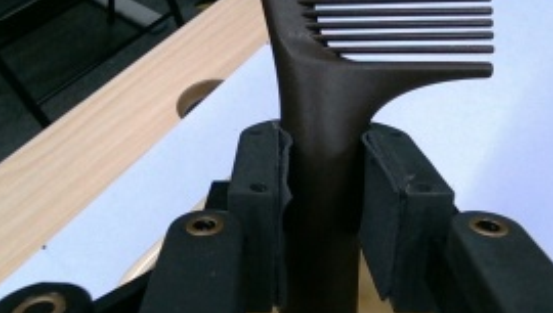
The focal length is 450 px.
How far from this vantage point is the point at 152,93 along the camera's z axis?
0.348m

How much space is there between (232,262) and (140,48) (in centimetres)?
142.3

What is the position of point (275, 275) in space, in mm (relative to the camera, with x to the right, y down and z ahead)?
(0, 22, 83)

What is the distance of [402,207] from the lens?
78 millimetres

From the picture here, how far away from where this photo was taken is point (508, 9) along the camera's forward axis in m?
0.341

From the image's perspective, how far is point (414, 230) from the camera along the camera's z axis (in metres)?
0.080

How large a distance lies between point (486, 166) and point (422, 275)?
197mm

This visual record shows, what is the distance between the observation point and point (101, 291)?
228mm

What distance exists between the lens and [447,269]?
0.076 metres

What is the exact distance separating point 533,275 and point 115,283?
21.1 centimetres

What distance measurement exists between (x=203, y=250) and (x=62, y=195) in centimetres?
26.2

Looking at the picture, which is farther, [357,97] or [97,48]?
[97,48]

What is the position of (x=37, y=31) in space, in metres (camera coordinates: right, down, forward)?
(-0.785, -0.412, 1.486)

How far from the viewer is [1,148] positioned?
3.969 ft

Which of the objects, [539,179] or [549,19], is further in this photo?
[549,19]

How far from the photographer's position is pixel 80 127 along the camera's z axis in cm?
33.2

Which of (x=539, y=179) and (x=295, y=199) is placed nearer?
(x=295, y=199)

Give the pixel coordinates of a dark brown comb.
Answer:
(338, 86)
